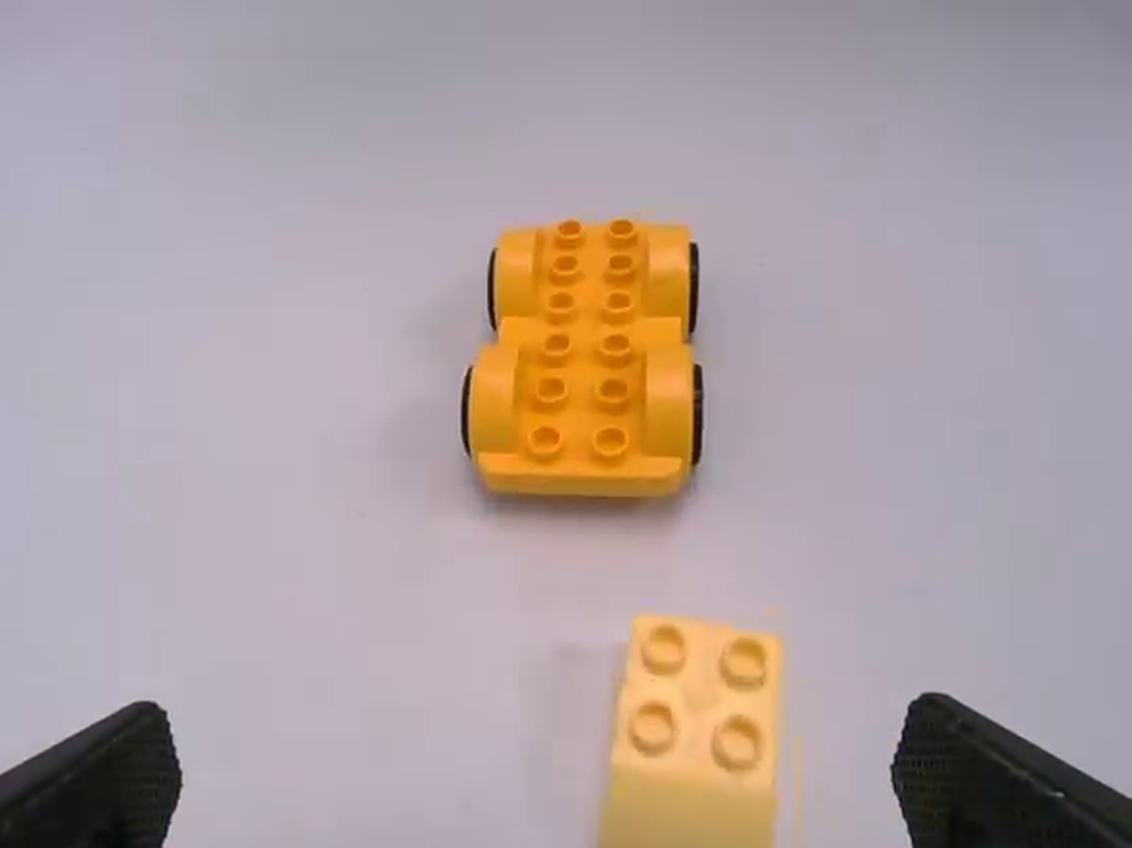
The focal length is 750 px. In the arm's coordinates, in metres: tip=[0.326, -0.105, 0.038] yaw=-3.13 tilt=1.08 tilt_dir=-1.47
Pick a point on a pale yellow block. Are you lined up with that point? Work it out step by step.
Pale yellow block: at (693, 770)
Going straight down, the gripper lands at: (594, 829)
Gap right in the image ~ 0.020 m
Gap up in the image ~ 0.007 m
Image right, in the arm's axes = (cos(yaw), sin(yaw)) = (cos(-3.13), sin(-3.13)) = (-1.000, -0.012)
Image up, in the arm's axes = (-sin(yaw), cos(yaw)) = (0.012, -1.000)
Move = gap right * image right + gap up * image up = 0.020 * (-1.000, -0.012) + 0.007 * (0.012, -1.000) = (-0.020, -0.007) m
New position = tip + move = (0.326, -0.105) + (-0.020, -0.007) = (0.306, -0.112) m
Length of the move = sqrt((-0.020)**2 + (-0.007)**2) = 0.021 m
Lined up (within 0.02 m)? 0.021 >= 0.02, so no
